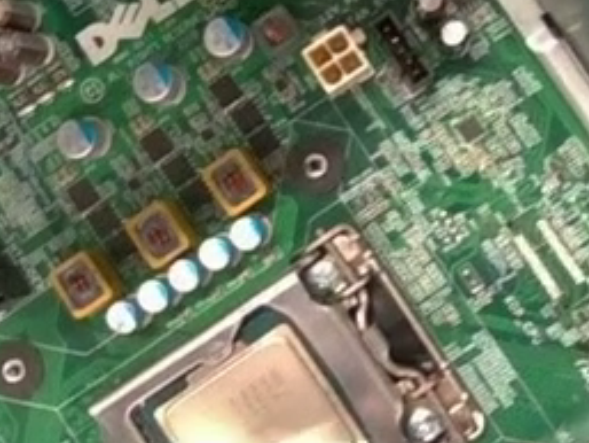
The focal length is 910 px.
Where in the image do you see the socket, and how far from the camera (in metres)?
(294, 409), 0.183 metres

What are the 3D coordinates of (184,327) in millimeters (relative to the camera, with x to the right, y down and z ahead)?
(-22, 21, 188)

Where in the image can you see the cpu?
(255, 434)

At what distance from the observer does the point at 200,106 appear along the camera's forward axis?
188 millimetres

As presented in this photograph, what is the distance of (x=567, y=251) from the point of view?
0.593 feet

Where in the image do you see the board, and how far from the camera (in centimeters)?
(33,219), 19.3 centimeters

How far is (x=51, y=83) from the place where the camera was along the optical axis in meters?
0.191

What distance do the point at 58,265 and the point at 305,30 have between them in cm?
7.0

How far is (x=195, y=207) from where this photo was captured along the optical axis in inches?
7.42

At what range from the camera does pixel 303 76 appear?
185 mm

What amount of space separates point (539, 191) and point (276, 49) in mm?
61

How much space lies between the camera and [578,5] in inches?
6.44

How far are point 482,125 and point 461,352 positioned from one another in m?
0.046

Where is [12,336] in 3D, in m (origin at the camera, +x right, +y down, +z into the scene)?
(-0.058, 0.023, 0.194)

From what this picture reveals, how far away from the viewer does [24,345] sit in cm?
19.4

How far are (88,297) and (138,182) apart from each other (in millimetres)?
25

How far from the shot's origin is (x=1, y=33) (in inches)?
7.14
